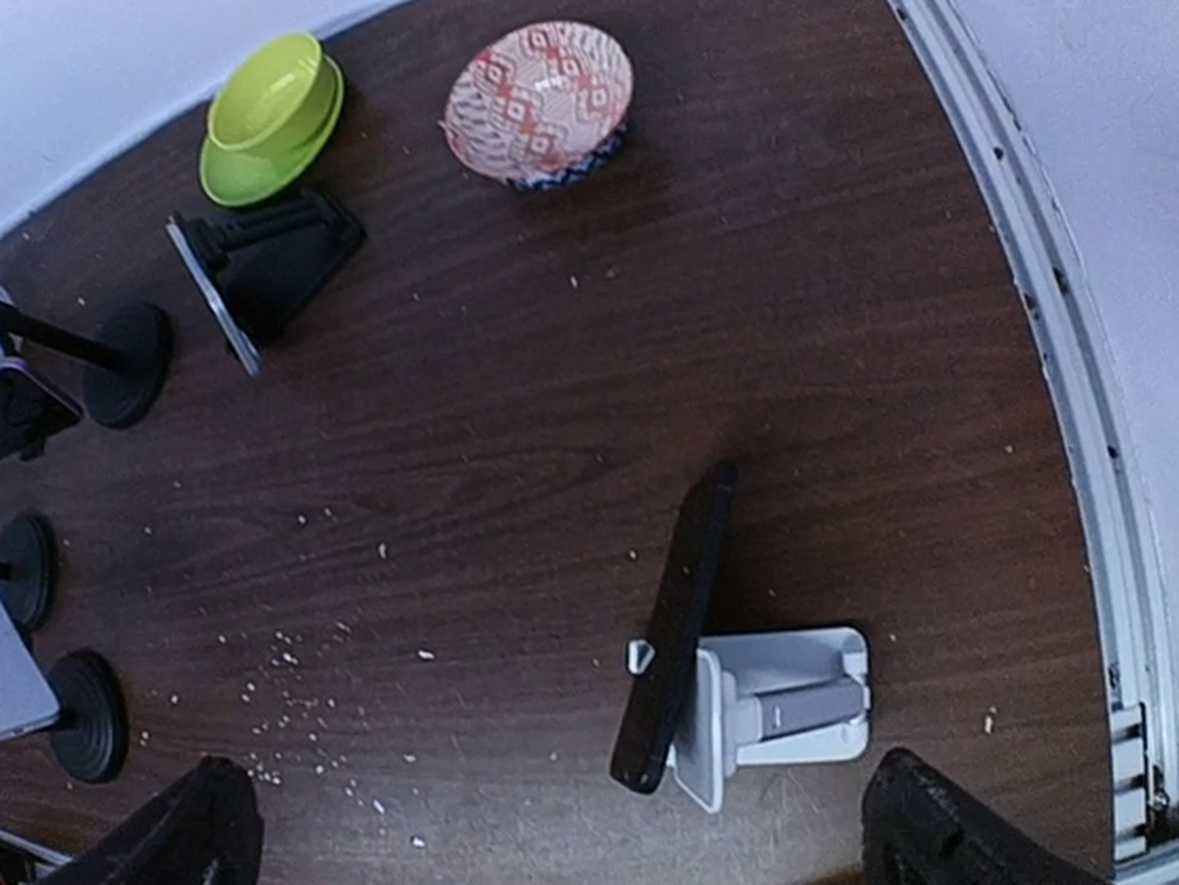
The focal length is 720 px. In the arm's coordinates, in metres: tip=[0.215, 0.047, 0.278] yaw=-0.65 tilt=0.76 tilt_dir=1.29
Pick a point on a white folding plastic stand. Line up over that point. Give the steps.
White folding plastic stand: at (777, 697)
Spot straight below the gripper: (712, 689)
Error right in the image: about 0.023 m
Error up in the image: about -0.009 m
Image right, in the arm's axes = (cos(yaw), sin(yaw)) = (cos(-0.65), sin(-0.65)) = (0.796, -0.605)
Image up, in the arm's axes = (-sin(yaw), cos(yaw)) = (0.605, 0.796)
Move = error right * image right + error up * image up = 0.023 * (0.796, -0.605) + (-0.009) * (0.605, 0.796) = (0.013, -0.021) m
New position = tip + move = (0.215, 0.047) + (0.013, -0.021) = (0.228, 0.026) m
Distance to move = sqrt(0.013^2 + (-0.021)^2) = 0.025 m
Lined up to begin with (within 0.02 m)? 0.025 >= 0.02, so no
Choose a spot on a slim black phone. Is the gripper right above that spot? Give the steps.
Slim black phone: at (659, 691)
Spot straight below the gripper: (712, 689)
Error right in the image: about -0.025 m
Error up in the image: about -0.003 m
Image right, in the arm's axes = (cos(yaw), sin(yaw)) = (cos(-0.65), sin(-0.65)) = (0.796, -0.605)
Image up, in the arm's axes = (-sin(yaw), cos(yaw)) = (0.605, 0.796)
Move = error right * image right + error up * image up = -0.025 * (0.796, -0.605) + (-0.003) * (0.605, 0.796) = (-0.022, 0.013) m
New position = tip + move = (0.215, 0.047) + (-0.022, 0.013) = (0.193, 0.060) m
Distance to move = sqrt((-0.022)^2 + 0.013^2) = 0.026 m
Lined up (within 0.02 m)? 0.026 >= 0.02, so no
